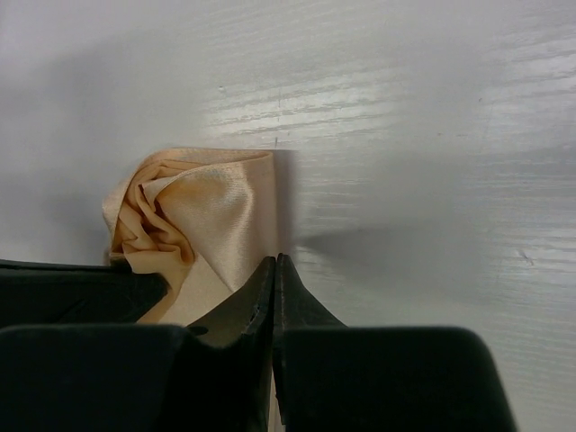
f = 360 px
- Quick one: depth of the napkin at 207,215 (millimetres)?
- Close to 156 mm.
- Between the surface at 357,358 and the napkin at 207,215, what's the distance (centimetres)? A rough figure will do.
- Close to 13 cm.
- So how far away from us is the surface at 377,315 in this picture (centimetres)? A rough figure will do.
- The depth is 16 cm.
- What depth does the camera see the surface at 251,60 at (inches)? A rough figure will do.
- Maybe 6 in.
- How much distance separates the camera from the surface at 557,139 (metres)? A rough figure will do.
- Maybe 0.12 m.
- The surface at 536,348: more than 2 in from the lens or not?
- Yes.
